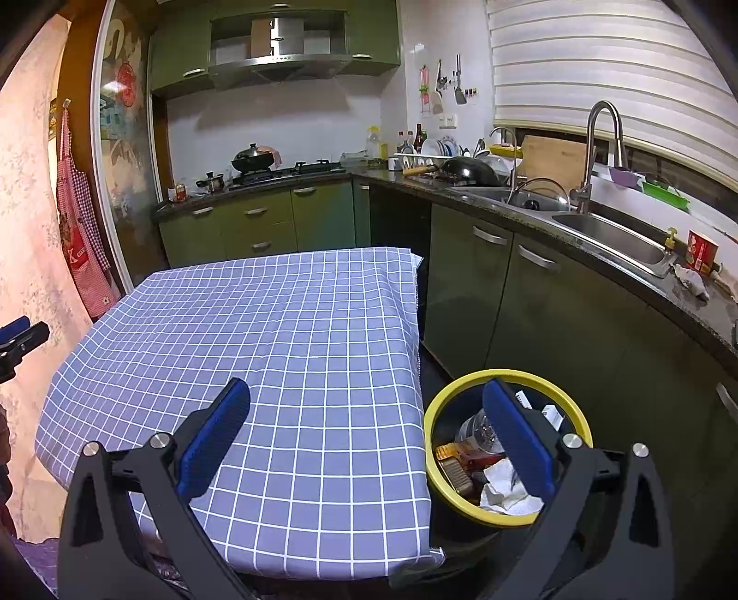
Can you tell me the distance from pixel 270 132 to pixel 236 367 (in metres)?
2.044

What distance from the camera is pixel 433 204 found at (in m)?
0.973

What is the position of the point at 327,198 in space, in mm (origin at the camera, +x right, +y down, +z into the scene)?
(-237, -653, 1687)

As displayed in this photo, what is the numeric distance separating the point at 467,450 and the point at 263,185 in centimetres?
165.6

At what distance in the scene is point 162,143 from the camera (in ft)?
4.592

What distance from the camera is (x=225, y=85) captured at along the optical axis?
1.375 metres

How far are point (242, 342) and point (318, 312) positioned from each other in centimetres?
12.9

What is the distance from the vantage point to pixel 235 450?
236 mm

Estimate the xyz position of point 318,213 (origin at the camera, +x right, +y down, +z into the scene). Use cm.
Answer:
(-29.8, -56.2, 170.7)

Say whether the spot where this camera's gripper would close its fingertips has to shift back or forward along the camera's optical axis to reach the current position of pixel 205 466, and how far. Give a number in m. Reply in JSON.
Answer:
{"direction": "back", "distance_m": 0.061}

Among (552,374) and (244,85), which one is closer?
(552,374)

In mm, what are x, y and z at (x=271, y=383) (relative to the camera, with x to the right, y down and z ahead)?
(-113, 98, 318)

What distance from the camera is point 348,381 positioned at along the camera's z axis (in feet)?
1.056

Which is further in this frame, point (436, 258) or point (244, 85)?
point (244, 85)

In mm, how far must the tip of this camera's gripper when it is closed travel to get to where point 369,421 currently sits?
166

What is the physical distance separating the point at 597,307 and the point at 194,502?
0.738 m

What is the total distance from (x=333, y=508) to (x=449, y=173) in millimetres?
1302

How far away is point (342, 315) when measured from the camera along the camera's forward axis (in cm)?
44.0

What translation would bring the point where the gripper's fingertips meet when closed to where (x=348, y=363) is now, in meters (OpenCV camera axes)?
(-0.022, 0.040, 0.219)

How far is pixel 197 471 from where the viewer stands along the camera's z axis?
0.063 m

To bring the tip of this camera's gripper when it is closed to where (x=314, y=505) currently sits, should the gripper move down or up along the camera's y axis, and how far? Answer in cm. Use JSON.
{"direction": "down", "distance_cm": 13.6}

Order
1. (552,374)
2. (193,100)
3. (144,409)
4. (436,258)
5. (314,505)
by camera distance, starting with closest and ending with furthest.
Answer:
(314,505) → (144,409) → (552,374) → (436,258) → (193,100)

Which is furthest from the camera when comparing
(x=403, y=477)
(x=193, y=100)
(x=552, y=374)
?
(x=193, y=100)

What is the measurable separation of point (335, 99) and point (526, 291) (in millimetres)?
2059

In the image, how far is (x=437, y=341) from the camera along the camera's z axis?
1.198 meters

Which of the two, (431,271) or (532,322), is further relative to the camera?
(431,271)

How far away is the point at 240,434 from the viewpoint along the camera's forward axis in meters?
0.253
